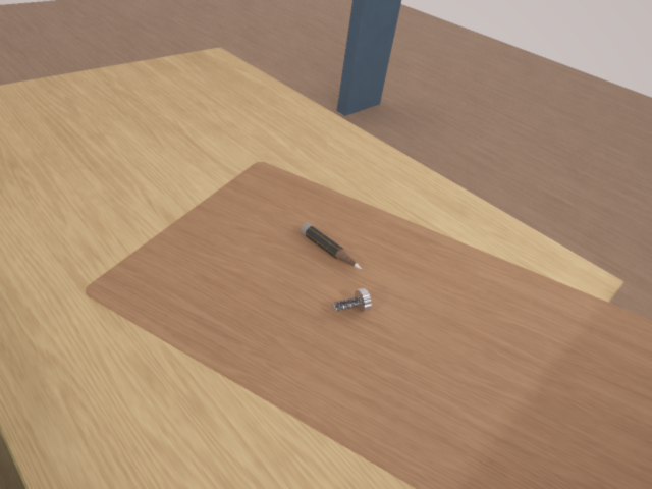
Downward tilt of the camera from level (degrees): 42
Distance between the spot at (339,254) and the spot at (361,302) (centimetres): 9
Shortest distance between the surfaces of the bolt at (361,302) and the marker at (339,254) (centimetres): 4
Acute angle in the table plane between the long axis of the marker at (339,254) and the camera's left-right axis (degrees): 43
